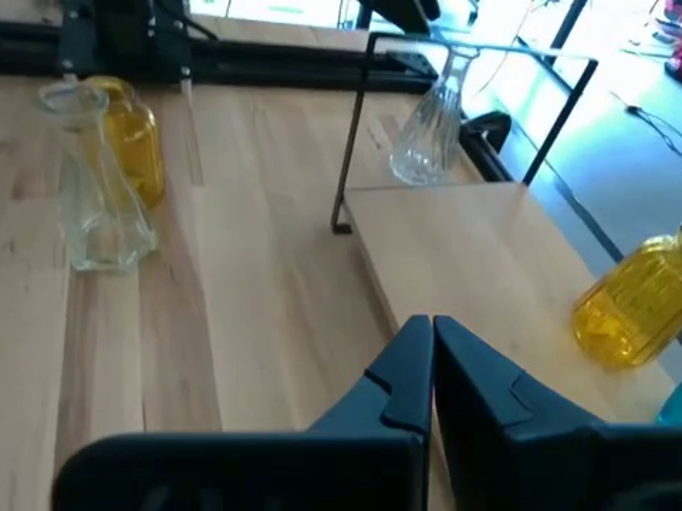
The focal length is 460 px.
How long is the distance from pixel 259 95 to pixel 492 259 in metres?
0.343

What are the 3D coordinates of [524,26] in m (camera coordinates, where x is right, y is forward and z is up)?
(1.386, 3.329, 1.730)

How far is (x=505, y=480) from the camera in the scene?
5.7 cm

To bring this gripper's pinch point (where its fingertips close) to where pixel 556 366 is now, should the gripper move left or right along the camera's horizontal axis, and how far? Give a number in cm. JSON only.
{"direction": "right", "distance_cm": 13.2}

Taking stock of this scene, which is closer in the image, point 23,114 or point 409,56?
point 23,114

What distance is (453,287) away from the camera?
348mm

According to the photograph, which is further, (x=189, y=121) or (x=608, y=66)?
(x=608, y=66)

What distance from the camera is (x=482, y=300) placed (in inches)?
13.55

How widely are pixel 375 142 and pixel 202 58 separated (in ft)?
0.740

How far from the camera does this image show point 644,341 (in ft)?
0.977

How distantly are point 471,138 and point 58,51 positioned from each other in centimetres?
44.8

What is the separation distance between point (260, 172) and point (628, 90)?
3480mm

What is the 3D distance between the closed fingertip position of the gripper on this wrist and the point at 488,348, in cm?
2.5

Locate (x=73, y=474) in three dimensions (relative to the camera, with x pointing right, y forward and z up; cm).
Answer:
(-2.1, 3.8, -1.7)

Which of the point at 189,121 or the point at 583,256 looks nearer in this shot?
the point at 189,121

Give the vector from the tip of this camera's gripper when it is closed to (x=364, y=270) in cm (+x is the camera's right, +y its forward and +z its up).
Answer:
(-0.1, 29.5, 0.6)

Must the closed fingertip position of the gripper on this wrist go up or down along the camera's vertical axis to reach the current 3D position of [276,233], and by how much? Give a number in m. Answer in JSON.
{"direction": "up", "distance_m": 0.038}

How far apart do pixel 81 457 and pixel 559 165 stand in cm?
247.8

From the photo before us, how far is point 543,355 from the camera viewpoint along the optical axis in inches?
12.55

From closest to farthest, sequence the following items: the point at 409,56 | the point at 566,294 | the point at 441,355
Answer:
the point at 441,355 → the point at 566,294 → the point at 409,56

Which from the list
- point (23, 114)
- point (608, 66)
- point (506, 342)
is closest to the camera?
point (506, 342)

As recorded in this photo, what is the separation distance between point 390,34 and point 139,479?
0.327 metres

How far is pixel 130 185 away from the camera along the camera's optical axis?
0.346 metres

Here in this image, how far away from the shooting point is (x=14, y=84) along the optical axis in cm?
48.6

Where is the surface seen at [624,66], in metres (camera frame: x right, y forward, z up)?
(2.187, 3.327, 1.468)

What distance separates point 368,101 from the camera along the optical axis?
593 mm

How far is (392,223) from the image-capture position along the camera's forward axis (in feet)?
1.255
